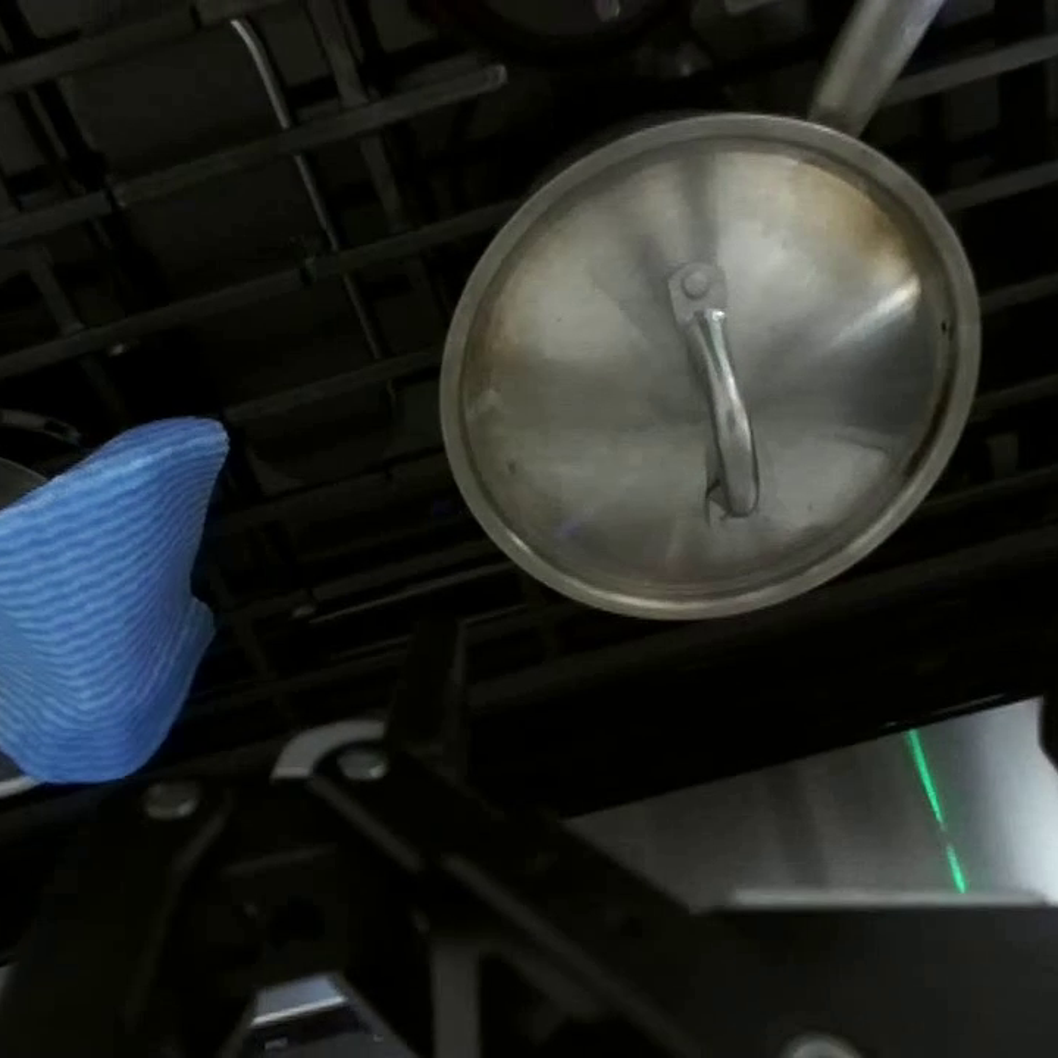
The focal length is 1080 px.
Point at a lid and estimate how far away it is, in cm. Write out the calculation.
Pixel: (714, 343)
Endpoints: (515, 559), (901, 174)
Size in pixels = sqrt((901 - 515)^2 + (559 - 174)^2) = 545 px
Physical size: about 18.8 cm
Distance from the camera = focal length * physical size / size in pixels = 1080 * 18.8 / 545 = 37.3 cm
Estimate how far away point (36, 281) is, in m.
0.453
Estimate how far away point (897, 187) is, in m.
0.350
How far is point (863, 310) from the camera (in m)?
0.372
